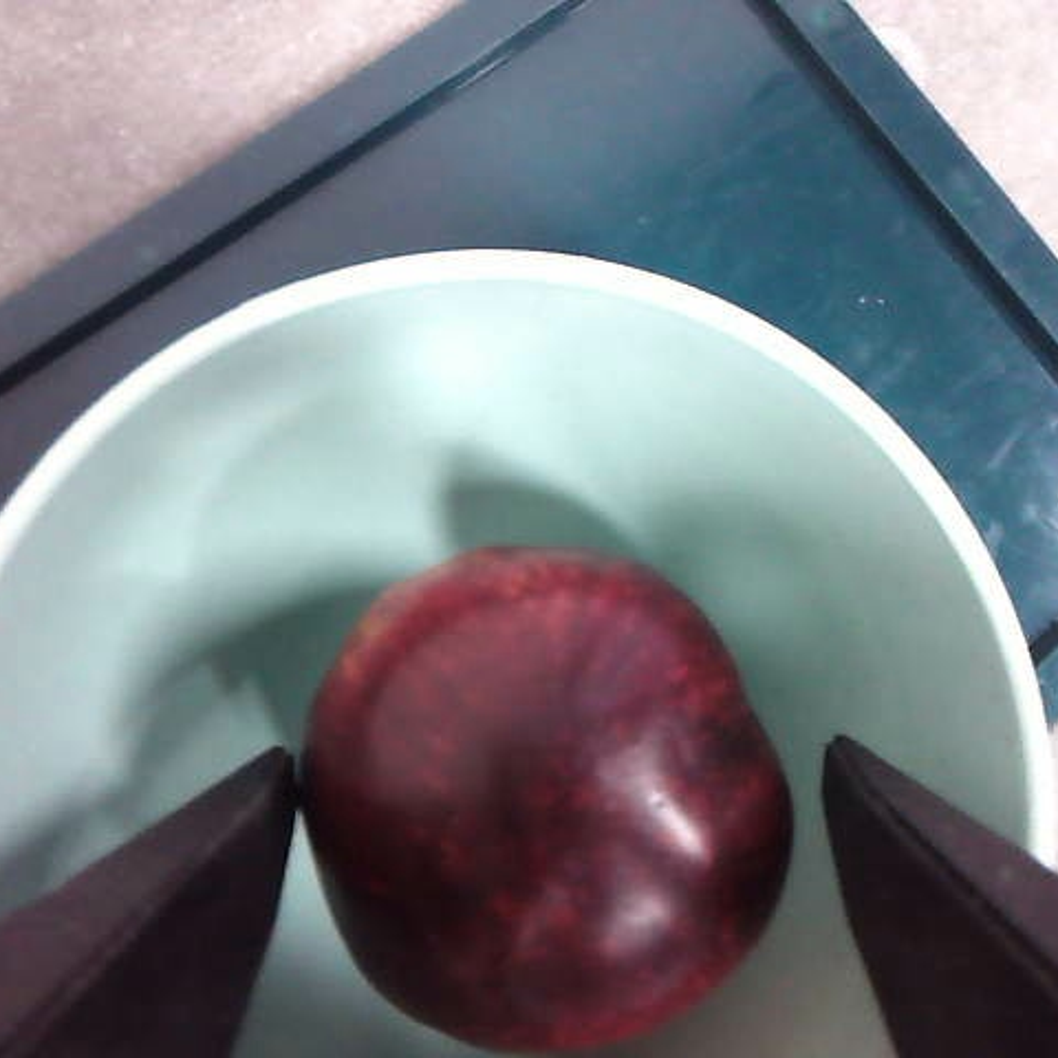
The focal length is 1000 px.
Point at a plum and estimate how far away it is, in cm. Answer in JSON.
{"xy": [549, 803], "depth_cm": 9.9}
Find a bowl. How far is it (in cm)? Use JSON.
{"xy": [386, 417], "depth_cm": 13.7}
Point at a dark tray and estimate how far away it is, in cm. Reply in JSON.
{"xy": [739, 148], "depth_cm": 18.6}
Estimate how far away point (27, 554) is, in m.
0.10
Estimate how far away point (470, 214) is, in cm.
17.6
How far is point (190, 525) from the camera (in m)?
0.13
